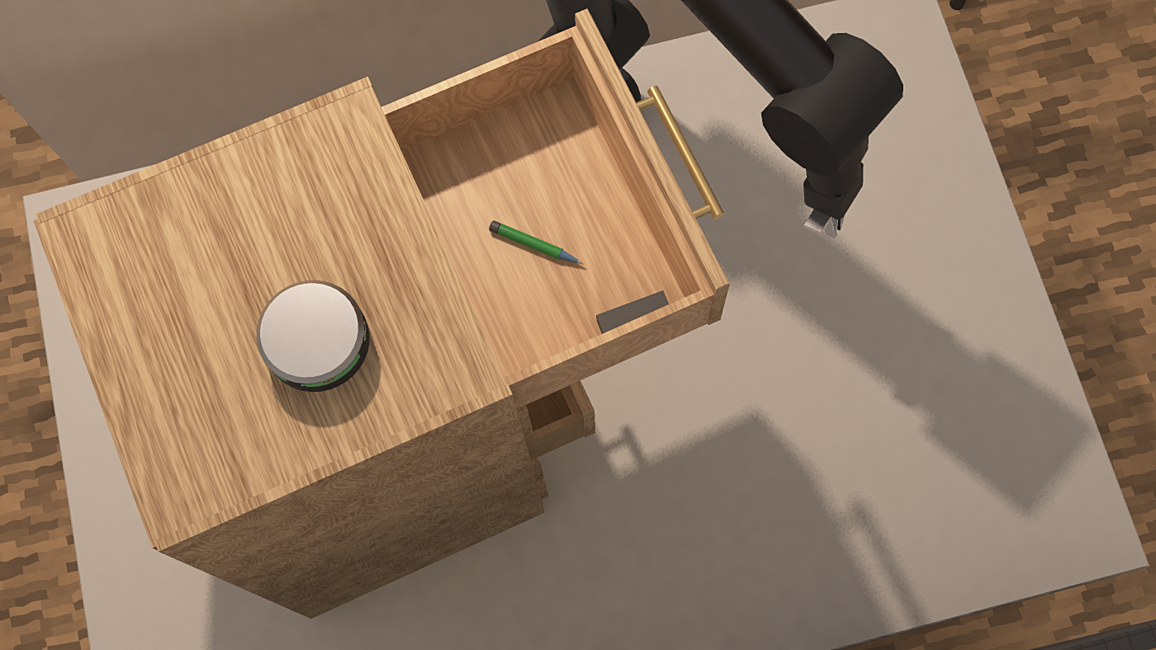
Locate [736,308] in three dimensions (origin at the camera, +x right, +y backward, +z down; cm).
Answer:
(19.7, -173.3, -2.0)

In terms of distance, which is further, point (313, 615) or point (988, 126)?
point (988, 126)

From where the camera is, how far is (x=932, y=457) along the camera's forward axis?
167.3cm

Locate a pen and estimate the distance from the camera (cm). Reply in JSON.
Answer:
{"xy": [531, 242], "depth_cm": 125.6}

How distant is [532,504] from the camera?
5.186 ft

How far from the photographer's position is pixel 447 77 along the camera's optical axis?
6.944ft

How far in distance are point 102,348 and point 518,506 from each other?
55.9 cm

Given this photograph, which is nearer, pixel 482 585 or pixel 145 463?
pixel 145 463

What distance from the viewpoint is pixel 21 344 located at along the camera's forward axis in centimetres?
260.1

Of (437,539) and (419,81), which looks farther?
(419,81)

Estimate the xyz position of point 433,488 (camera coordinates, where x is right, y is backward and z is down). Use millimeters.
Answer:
(-134, -1294, 152)

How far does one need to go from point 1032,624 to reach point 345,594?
135.0 centimetres

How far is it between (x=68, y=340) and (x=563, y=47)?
2.739 ft

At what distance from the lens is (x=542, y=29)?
2050mm

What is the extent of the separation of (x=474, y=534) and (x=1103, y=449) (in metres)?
0.755

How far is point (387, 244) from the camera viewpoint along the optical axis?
1.152m

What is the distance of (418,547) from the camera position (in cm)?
152.0

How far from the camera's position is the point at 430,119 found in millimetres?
1264
